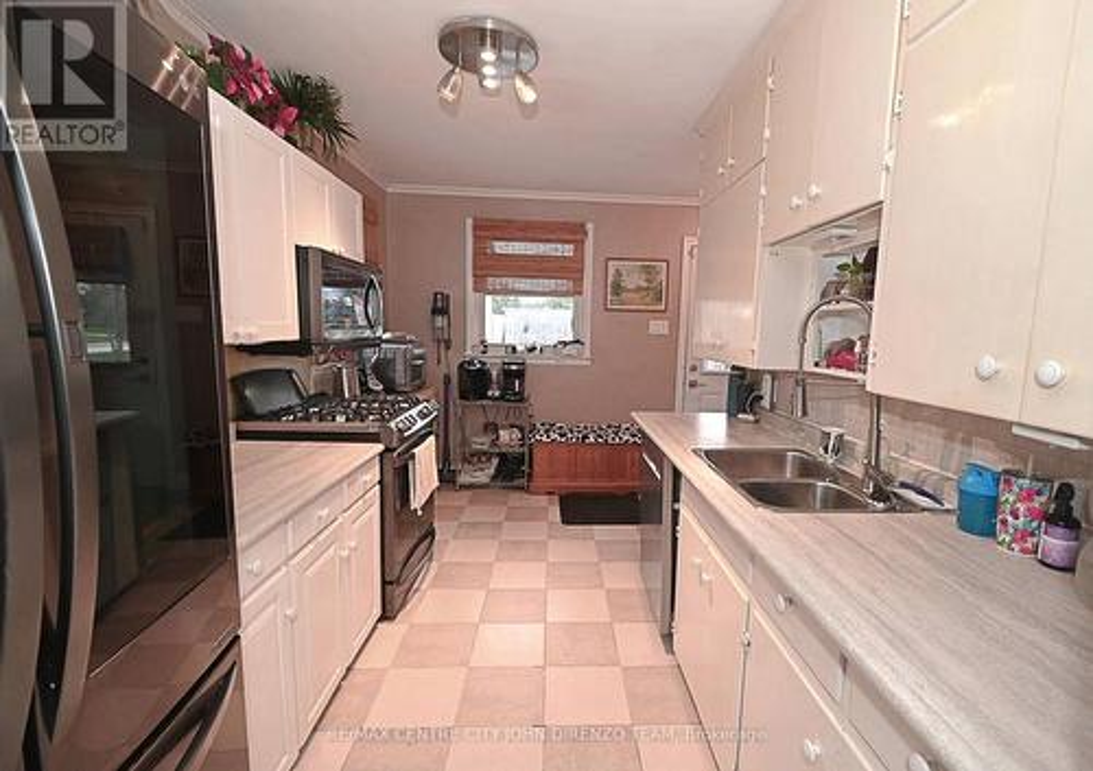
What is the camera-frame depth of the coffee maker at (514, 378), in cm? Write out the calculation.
Edges: (514, 360), (514, 402)
True span across the line of sight ≈ 34.9 cm
Span in the image = 402 - 360 = 42 px
Focal length ≈ 510 px
Depth = focal length × true span / span in the image = 510 × 34.9 / 42 = 423.8 cm
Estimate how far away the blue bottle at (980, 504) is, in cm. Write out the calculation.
Edges: (980, 463), (974, 535)
True span across the line of sight ≈ 17.2 cm
Span in the image = √((980 - 974)² + (535 - 463)²) = 72 px
Depth = focal length × true span / span in the image = 510 × 17.2 / 72 = 121.8 cm
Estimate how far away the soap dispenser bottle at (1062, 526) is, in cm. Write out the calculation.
Edges: (1068, 480), (1055, 569)
True span across the line of sight ≈ 18.5 cm
Span in the image = √((1068 - 1055)² + (569 - 480)²) = 90 px
Depth = focal length × true span / span in the image = 510 × 18.5 / 90 = 104.8 cm
